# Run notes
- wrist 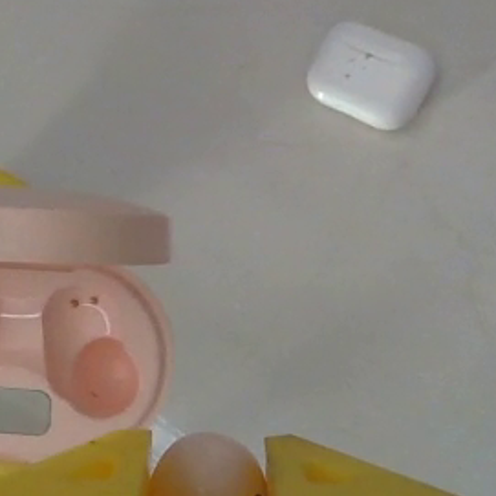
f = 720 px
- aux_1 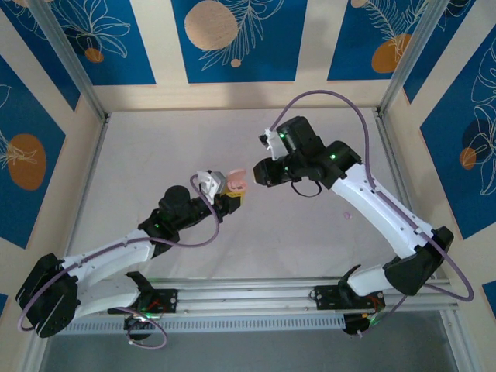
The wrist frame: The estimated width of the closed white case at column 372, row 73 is 57 millimeters.
